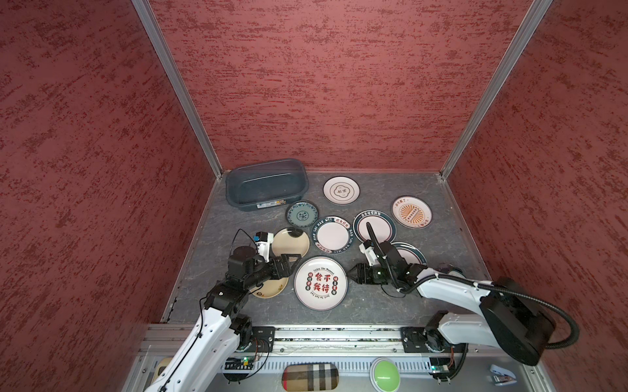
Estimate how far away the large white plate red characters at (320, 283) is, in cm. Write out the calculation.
Actual span ≈ 19.0 cm
Endpoints: (301, 302), (339, 264)
Apparent span = sqrt((339 - 301)^2 + (302 - 264)^2) = 54 px
Focal length ≈ 240 px
Distance from the camera = focal length * actual span / apparent span = 240 * 19.0 / 54 = 84.4 cm
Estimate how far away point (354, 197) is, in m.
1.132
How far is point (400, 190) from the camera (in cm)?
118.1
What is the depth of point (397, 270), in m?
0.686
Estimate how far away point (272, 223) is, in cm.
104.6
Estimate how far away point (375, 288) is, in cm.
86.4
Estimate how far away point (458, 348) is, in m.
0.738
